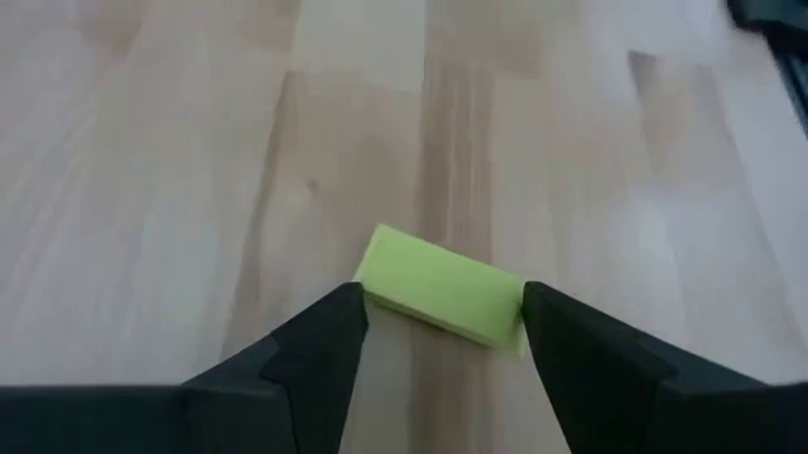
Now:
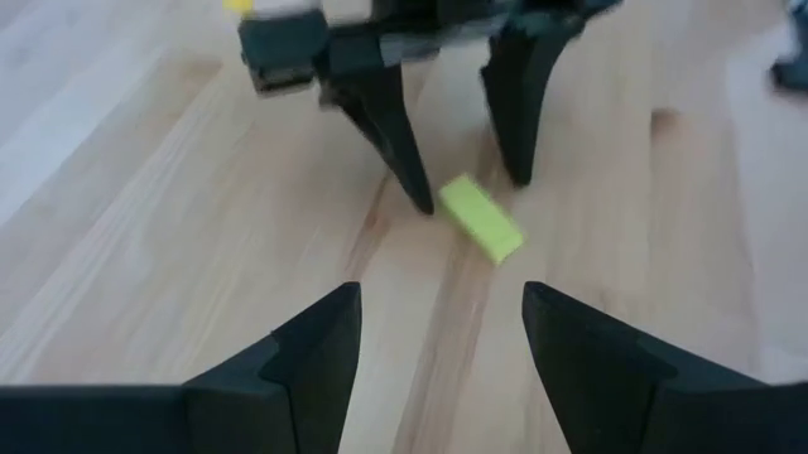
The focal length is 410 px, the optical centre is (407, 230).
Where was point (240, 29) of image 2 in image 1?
moved
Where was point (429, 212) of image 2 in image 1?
moved
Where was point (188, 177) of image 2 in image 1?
out of view
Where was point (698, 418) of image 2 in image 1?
on the gripper
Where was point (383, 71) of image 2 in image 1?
moved
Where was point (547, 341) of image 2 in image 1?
on the gripper
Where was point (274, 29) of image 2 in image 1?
moved
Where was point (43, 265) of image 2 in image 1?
out of view
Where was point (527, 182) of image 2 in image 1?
moved
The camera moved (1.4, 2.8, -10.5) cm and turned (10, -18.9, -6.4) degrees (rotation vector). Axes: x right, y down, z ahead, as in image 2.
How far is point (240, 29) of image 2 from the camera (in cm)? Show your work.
Same point in image 1: it moved, so can't triangulate
Estimated depth ≈ 15.6 cm
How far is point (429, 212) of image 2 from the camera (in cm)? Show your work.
Same point in image 1: it moved, so can't triangulate
Estimated depth ≈ 21.1 cm
